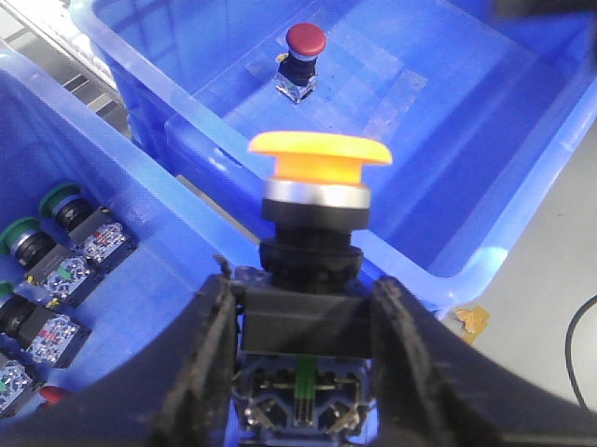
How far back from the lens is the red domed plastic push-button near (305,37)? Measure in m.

Looks like 0.432 meters.

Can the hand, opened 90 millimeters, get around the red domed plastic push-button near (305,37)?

Yes.

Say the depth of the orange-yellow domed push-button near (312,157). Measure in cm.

Roughly 9.9 centimeters from the viewpoint.

